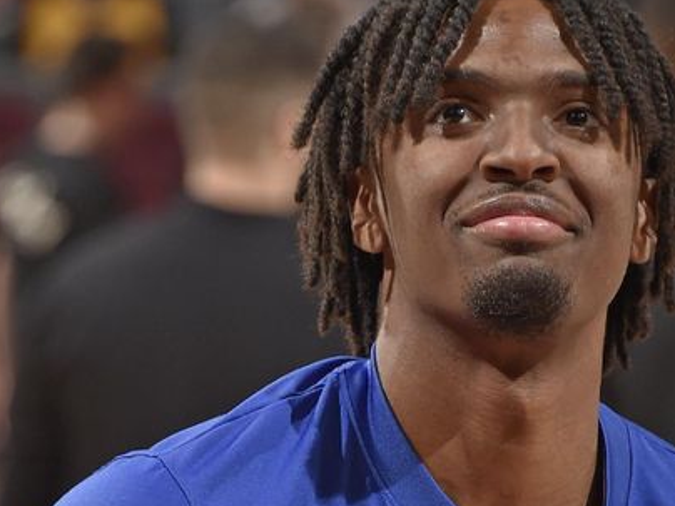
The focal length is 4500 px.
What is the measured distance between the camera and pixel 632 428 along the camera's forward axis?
4.84 metres

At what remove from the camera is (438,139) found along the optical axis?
4.34 meters

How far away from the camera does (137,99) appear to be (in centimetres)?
1633

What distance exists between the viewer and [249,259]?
788cm

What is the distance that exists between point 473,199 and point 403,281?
21 cm

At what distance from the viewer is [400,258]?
14.5ft

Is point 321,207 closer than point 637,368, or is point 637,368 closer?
point 321,207

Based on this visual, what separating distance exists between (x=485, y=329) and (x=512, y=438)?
7.3 inches

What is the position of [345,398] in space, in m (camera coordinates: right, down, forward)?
(0.01, 0.15, 4.52)

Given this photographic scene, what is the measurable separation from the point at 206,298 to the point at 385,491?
347 cm

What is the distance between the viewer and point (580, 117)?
438 cm

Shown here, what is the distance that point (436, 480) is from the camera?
4410 mm

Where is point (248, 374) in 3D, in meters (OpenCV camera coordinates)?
(-0.15, 0.21, 7.71)

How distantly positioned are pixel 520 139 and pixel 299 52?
13.3 feet

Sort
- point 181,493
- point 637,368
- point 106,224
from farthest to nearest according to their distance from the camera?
point 106,224 → point 637,368 → point 181,493

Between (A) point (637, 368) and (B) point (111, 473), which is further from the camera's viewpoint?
(A) point (637, 368)

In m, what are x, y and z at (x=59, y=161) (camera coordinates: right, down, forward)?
(-0.73, -0.24, 11.77)

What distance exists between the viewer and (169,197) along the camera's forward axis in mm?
16890

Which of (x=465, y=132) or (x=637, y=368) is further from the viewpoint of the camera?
(x=637, y=368)

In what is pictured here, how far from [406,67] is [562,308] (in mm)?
297

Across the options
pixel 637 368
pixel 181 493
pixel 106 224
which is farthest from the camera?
pixel 106 224

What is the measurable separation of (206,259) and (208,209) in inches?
6.1

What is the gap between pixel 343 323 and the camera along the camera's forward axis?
494 cm
